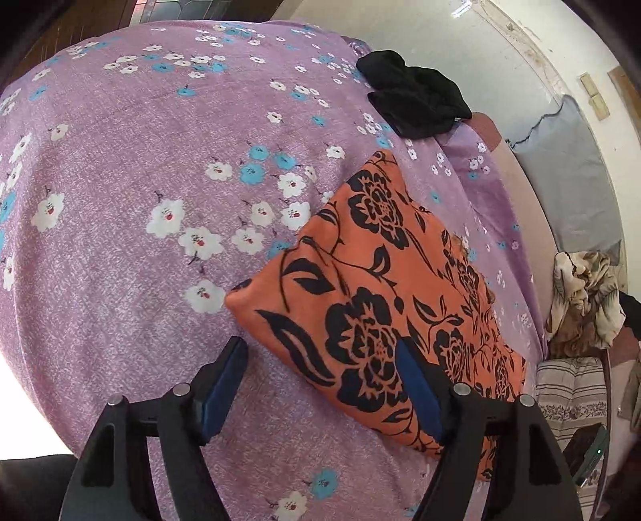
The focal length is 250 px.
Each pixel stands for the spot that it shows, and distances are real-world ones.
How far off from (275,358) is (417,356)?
7.5 cm

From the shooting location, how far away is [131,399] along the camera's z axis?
0.08m

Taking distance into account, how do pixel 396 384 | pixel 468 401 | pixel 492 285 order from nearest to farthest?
pixel 468 401 → pixel 396 384 → pixel 492 285

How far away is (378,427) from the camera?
125 millimetres

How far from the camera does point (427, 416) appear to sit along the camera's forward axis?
0.229 feet

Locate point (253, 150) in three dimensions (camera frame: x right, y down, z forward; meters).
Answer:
(-0.053, -0.100, 0.173)

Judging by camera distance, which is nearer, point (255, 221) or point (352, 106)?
point (255, 221)

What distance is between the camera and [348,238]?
160mm

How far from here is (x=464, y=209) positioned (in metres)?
0.44

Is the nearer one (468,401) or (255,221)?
(468,401)

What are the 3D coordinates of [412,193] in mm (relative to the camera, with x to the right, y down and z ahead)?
(131, -116, 319)

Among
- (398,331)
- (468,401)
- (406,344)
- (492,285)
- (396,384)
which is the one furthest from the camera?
(492,285)

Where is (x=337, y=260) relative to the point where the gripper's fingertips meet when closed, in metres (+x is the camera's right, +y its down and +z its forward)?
(0.011, -0.044, 0.015)

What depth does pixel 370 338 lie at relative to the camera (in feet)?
0.42

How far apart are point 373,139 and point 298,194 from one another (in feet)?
0.71

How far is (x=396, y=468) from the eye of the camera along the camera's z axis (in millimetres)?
138

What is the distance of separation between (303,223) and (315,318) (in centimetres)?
8.3

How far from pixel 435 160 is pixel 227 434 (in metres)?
0.55

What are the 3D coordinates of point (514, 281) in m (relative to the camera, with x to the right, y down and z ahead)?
(0.531, 0.016, 0.517)

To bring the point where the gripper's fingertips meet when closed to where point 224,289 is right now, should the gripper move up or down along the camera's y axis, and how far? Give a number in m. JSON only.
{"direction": "up", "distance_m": 0.027}

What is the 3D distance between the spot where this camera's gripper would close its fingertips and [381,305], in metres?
0.05

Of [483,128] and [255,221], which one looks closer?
[255,221]

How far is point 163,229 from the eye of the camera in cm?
11.3

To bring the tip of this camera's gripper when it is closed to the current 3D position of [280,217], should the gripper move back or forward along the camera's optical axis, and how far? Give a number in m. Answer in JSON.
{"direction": "forward", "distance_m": 0.035}

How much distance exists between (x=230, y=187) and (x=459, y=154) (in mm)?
564

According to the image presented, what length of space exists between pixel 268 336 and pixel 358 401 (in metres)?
0.06

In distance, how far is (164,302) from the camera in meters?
0.10
